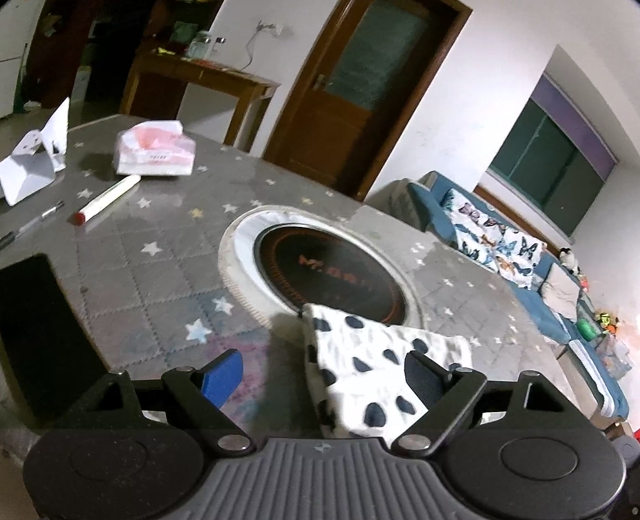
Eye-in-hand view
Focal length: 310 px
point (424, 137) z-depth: 7.2 feet
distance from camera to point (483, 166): 7.4 feet
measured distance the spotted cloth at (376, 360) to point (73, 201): 1.4 feet
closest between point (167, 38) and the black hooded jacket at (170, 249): not in this picture
